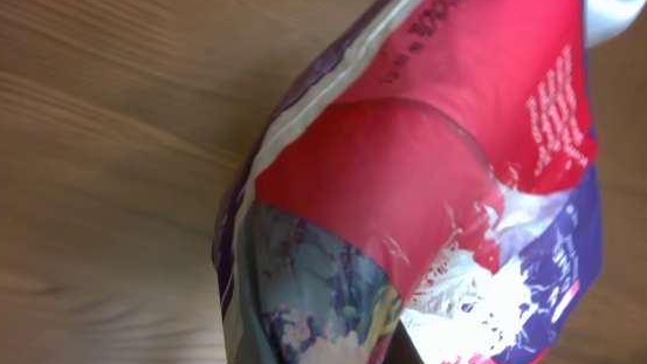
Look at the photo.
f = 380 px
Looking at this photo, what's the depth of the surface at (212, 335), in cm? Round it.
I'd estimate 36 centimetres.
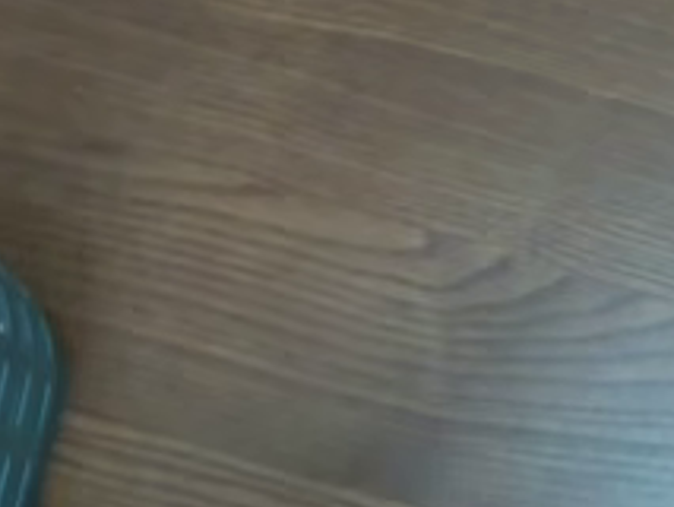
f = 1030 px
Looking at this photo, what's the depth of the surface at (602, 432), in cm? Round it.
I'd estimate 45 centimetres.
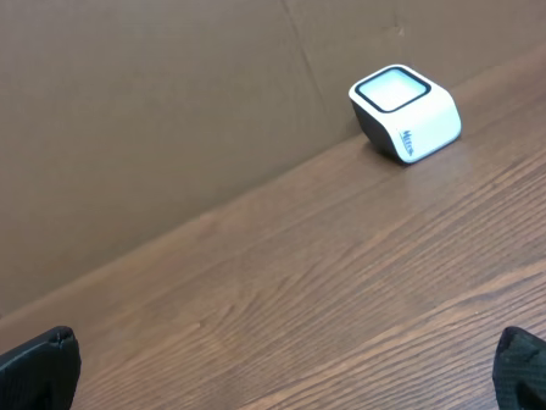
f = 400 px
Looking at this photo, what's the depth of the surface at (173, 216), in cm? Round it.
I'd estimate 66 centimetres.
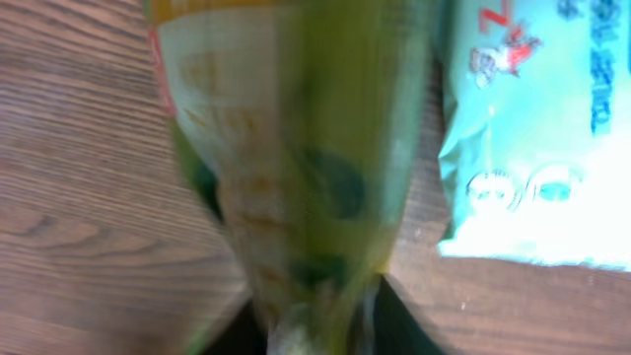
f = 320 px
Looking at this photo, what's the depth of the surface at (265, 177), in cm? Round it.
I'd estimate 7 centimetres.
